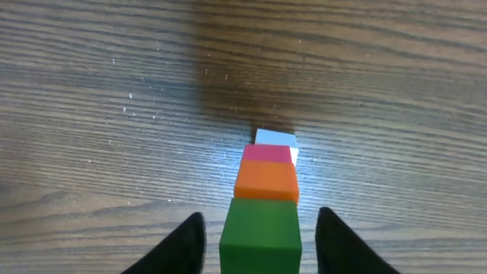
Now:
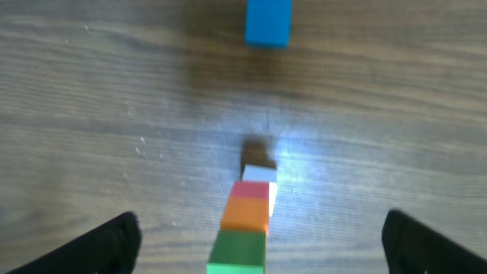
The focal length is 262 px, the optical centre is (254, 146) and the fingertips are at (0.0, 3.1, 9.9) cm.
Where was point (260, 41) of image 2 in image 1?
out of view
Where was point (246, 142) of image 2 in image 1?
[257, 101]
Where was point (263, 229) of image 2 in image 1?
[291, 197]
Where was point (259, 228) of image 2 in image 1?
[287, 194]
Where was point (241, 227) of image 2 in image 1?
[262, 194]
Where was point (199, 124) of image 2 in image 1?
[201, 78]
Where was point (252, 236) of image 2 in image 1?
[278, 205]
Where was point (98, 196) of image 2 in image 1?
[77, 166]
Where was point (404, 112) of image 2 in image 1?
[455, 63]
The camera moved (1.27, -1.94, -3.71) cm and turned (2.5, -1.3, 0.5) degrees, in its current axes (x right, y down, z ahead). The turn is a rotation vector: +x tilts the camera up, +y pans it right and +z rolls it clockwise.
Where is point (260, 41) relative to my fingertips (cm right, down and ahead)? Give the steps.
Same point in image 1: out of view, so can't triangulate
Estimated depth ≈ 16.0 cm
Right of the camera = (x - centre x) × depth / focal length = (260 - 254) × 16.0 / 262 = 0.4 cm
Down from the camera = (y - centre y) × depth / focal length = (41 - 146) × 16.0 / 262 = -6.4 cm
From the fingertips = (right, down, depth) - fingertips = (0.4, -6.4, 16.0) - (0.0, 3.1, 9.9) = (0.4, -9.5, 6.1) cm
Is that point where the fingertips would close? no
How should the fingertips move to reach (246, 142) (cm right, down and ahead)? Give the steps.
Same point in image 1: (257, 101)
Lens distortion: small
With the camera's turn undone = (257, 101) rotated by (-2.5, 1.3, -0.5) degrees = (263, 113)
Shift in y = 113 - 142 = -29 px
Pixels from centre = 113 - 146 = -33 px
Depth = (focal length × move down - pixels from centre × move ahead) / shift = (262 × (-1.94) - (-33) × (-3.71)) / (-29) = (-508.28 - 122.43) / (-29) = -630.71 / (-29) = 21.7 cm
Right of the camera = (x - centre x) × depth / focal length = (246 - 254) × 21.7 / 262 = -0.7 cm
Down from the camera = (y - centre y) × depth / focal length = (142 - 146) × 21.7 / 262 = -0.3 cm
From the fingertips = (right, down, depth) - fingertips = (-0.7, -0.3, 21.7) - (0.0, 3.1, 9.9) = (-0.7, -3.4, 11.8) cm
Is that point where the fingertips would close? no
